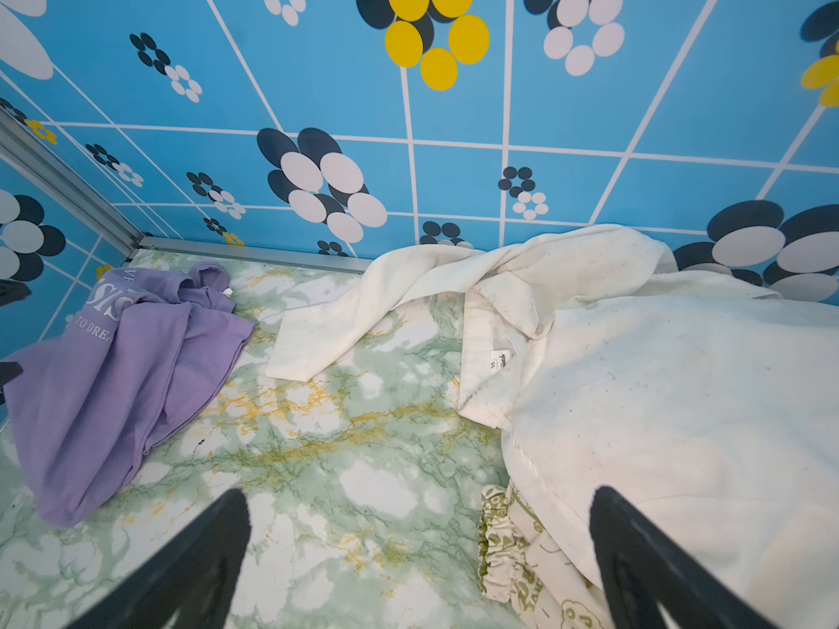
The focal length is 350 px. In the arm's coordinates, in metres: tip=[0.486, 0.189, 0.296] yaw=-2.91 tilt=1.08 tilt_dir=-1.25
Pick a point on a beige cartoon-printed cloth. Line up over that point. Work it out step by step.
Beige cartoon-printed cloth: at (530, 577)
Where the gripper would land: (461, 544)
Error right in the picture ≈ 0.054 m
Error up in the picture ≈ -0.022 m
Picture right, in the arm's axes = (cos(yaw), sin(yaw)) = (cos(-2.91), sin(-2.91)) = (-0.973, -0.230)
Picture up, in the arm's axes = (-sin(yaw), cos(yaw)) = (0.230, -0.973)
Move = error right × picture right + error up × picture up = 0.054 × (-0.973, -0.230) + (-0.022) × (0.230, -0.973) = (-0.058, 0.009) m
New position = tip + move = (0.486, 0.189) + (-0.058, 0.009) = (0.428, 0.198) m
Length of the move = √((-0.058)² + 0.009²) = 0.059 m
Lined up to begin with (within 0.02 m)? 0.059 ≥ 0.02, so no
